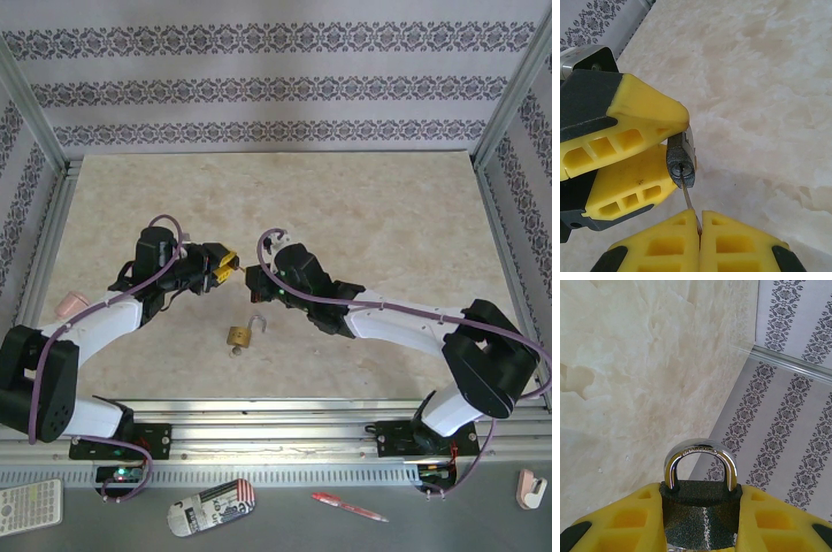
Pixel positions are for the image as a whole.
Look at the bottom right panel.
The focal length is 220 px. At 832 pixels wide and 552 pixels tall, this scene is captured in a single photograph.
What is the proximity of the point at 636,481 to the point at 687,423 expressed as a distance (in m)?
0.17

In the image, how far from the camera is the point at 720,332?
0.45 metres

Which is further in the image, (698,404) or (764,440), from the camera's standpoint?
(764,440)

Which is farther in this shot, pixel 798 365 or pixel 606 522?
pixel 798 365

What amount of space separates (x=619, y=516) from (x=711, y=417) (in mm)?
606

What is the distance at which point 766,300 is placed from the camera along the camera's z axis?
600 mm

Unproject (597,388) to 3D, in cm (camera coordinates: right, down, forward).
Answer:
(-9.4, -2.6, 21.4)

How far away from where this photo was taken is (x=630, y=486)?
0.36 meters

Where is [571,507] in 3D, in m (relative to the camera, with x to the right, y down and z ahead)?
(-0.141, 0.104, 0.251)

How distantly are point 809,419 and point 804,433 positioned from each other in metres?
0.05

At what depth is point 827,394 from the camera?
0.76m

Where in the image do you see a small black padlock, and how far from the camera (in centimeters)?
(699, 507), 7.8 centimeters

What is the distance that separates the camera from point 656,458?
416 millimetres

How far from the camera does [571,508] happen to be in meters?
0.25

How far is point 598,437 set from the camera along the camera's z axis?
0.804ft

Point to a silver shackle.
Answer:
(699, 450)

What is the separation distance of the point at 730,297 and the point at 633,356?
0.27 m

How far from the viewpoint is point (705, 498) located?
81 millimetres
